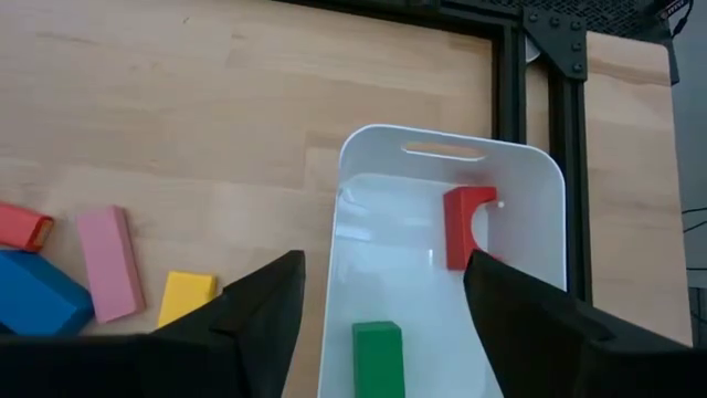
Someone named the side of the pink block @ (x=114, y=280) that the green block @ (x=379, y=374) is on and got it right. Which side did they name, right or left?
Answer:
right
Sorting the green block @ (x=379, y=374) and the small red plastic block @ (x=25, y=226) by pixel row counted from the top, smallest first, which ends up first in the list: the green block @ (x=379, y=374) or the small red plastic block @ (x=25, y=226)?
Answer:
the small red plastic block
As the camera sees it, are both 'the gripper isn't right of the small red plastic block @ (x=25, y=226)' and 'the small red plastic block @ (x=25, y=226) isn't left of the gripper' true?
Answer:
no
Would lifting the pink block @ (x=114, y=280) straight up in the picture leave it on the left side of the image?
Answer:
yes
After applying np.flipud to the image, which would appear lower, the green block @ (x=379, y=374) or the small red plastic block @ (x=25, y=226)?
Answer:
the small red plastic block
